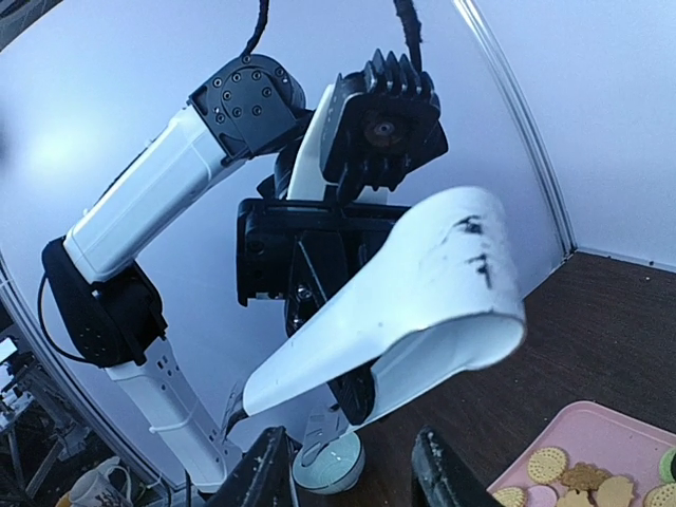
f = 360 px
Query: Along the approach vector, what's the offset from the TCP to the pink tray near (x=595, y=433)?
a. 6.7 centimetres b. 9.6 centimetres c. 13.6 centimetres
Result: c. 13.6 centimetres
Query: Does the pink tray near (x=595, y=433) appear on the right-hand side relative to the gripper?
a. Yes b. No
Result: a. Yes
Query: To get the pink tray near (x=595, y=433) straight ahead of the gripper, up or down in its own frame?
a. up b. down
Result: b. down
